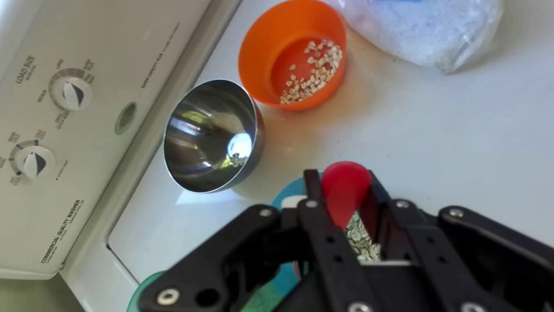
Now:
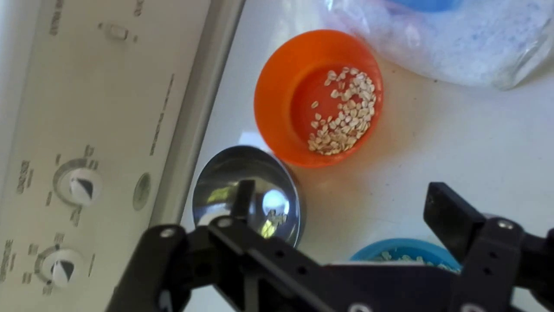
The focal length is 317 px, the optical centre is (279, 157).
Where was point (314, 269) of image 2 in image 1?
on the gripper
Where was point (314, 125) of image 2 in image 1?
[288, 83]
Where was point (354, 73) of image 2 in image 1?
[330, 46]
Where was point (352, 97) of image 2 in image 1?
[324, 64]
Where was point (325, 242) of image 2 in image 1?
[274, 186]
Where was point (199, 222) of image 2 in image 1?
[167, 142]
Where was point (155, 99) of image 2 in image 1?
[159, 38]
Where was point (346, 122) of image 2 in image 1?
[315, 84]
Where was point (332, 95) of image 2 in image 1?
[308, 61]
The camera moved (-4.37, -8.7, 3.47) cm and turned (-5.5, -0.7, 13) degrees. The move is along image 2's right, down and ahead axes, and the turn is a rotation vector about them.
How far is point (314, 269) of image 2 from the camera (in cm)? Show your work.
Match in image 1: it moves with the camera, so can't triangulate
Depth by eye ~ 8.4 cm
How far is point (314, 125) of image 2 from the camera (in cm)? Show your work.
Match in image 1: (288, 83)
Lens distortion: small
Without the rotation = (288, 83) rotated by (5.5, 0.7, -13) degrees = (271, 50)
Parallax in y = 50 - 125 = -75 px
Pixels from centre = 50 - 157 = -107 px
Depth = (focal length * move down - pixels from centre * move ahead) / parallax = (317 * (-8.7) - (-107) * 3.47) / (-75) = (-2757.9 - (-371.29)) / (-75) = -2386.61 / (-75) = 31.8 cm
